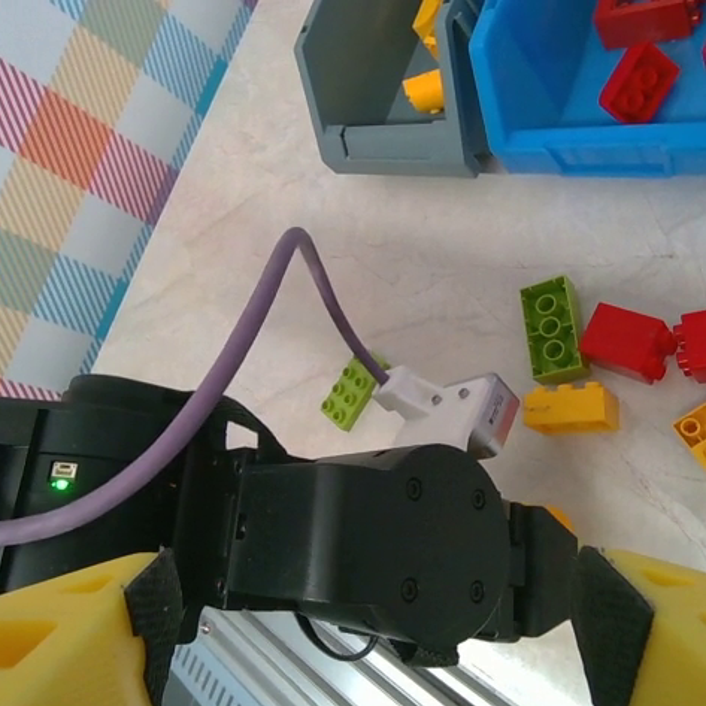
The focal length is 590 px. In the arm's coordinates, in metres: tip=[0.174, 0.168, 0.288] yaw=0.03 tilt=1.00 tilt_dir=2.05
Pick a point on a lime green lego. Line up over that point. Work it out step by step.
Lime green lego: at (350, 396)
Where the gripper would land: (676, 596)
Error right in the picture: about -0.205 m
Error up in the picture: about 0.153 m
Picture right, in the arm's axes = (cos(yaw), sin(yaw)) = (cos(0.03), sin(0.03)) = (1.000, 0.030)
Picture up, in the arm's axes = (-sin(yaw), cos(yaw)) = (-0.030, 1.000)
Move = error right * picture right + error up * picture up = -0.205 * (1.000, 0.030) + 0.153 * (-0.030, 1.000) = (-0.210, 0.147) m
Target = tip + move = (0.174, 0.168) + (-0.210, 0.147) = (-0.036, 0.315) m
Distance to move = sqrt((-0.210)^2 + 0.147^2) = 0.256 m
Lined up already (within 0.02 m)? 0.256 >= 0.02, so no
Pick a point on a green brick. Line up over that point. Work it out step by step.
Green brick: at (548, 302)
Where the gripper would land: (676, 596)
Error right in the picture: about -0.038 m
Error up in the picture: about 0.179 m
Picture right, in the arm's axes = (cos(yaw), sin(yaw)) = (cos(0.03), sin(0.03)) = (1.000, 0.030)
Picture up, in the arm's axes = (-sin(yaw), cos(yaw)) = (-0.030, 1.000)
Move = error right * picture right + error up * picture up = -0.038 * (1.000, 0.030) + 0.179 * (-0.030, 1.000) = (-0.043, 0.178) m
Target = tip + move = (0.174, 0.168) + (-0.043, 0.178) = (0.131, 0.346) m
Distance to move = sqrt((-0.043)^2 + 0.178^2) = 0.183 m
Lined up already (within 0.02 m)? 0.183 >= 0.02, so no
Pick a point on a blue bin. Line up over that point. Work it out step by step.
Blue bin: at (542, 63)
Where the gripper would land: (676, 596)
Error right in the picture: about -0.007 m
Error up in the picture: about 0.339 m
Picture right, in the arm's axes = (cos(yaw), sin(yaw)) = (cos(0.03), sin(0.03)) = (1.000, 0.030)
Picture up, in the arm's axes = (-sin(yaw), cos(yaw)) = (-0.030, 1.000)
Move = error right * picture right + error up * picture up = -0.007 * (1.000, 0.030) + 0.339 * (-0.030, 1.000) = (-0.017, 0.339) m
Target = tip + move = (0.174, 0.168) + (-0.017, 0.339) = (0.157, 0.507) m
Distance to move = sqrt((-0.017)^2 + 0.339^2) = 0.339 m
Lined up already (within 0.02 m)? 0.339 >= 0.02, so no
